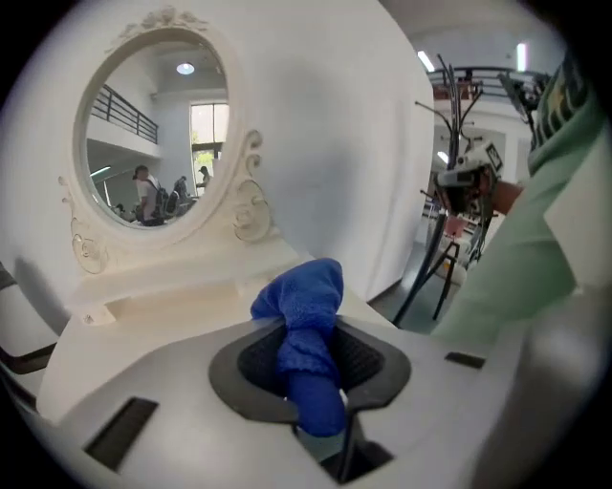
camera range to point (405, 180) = 80.6 cm.
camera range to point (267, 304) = 10.1 cm.
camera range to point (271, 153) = 38.8 cm.
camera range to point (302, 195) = 49.8 cm.
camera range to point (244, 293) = 35.7 cm.
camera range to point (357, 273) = 89.7 cm.
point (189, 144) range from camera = 27.2 cm.
